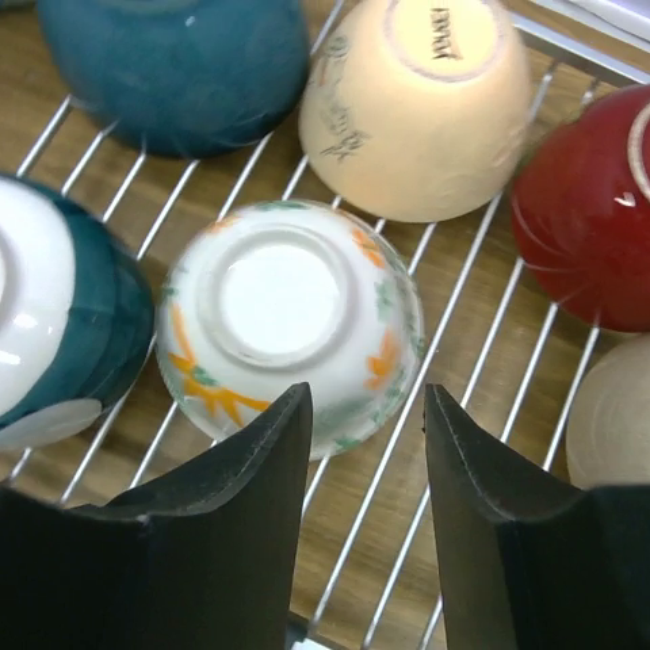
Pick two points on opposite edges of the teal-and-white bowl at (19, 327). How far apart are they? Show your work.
Physical span ~ 9.8 cm
Edge pixels: (52, 190), (52, 442)
Span in pixels = 442 - 190 = 252 px
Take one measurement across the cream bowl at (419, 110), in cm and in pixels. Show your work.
Physical span ~ 10.7 cm
Edge pixels: (299, 111), (530, 111)
Span in pixels = 530 - 299 = 231 px
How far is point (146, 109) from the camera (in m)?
0.230
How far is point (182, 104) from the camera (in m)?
0.228
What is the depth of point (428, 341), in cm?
29.4
